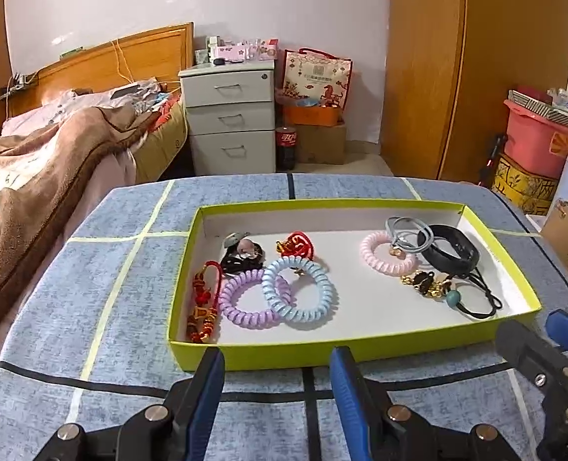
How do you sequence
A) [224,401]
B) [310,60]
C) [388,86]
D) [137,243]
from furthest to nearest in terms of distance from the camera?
[388,86] → [310,60] → [137,243] → [224,401]

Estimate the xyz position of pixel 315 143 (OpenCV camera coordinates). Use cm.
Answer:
(16.4, -46.2, 155.8)

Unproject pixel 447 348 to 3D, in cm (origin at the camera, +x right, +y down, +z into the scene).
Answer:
(11.7, 7.9, 18.2)

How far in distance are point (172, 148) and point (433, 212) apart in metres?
1.09

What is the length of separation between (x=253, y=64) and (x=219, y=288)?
1.18m

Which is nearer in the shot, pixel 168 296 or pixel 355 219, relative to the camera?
pixel 168 296

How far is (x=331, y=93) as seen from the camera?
1.46m

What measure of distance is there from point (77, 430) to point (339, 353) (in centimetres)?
9.3

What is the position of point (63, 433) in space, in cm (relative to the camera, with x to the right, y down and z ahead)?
(-6.0, 5.2, 5.2)

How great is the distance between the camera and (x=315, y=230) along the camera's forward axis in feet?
0.96

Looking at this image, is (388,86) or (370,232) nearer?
(370,232)

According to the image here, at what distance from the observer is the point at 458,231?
270mm

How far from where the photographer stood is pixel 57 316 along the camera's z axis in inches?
7.88

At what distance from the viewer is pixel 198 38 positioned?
55.28 inches

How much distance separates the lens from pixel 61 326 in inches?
7.57

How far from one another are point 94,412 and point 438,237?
1.100 ft

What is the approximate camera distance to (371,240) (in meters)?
0.27

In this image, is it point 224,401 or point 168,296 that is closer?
point 224,401

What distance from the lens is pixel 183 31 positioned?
1.30 m

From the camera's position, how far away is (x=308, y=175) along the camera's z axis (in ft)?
1.27

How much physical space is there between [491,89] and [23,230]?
134.0cm

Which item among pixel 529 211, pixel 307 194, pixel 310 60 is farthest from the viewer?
pixel 310 60

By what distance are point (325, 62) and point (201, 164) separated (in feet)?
2.65
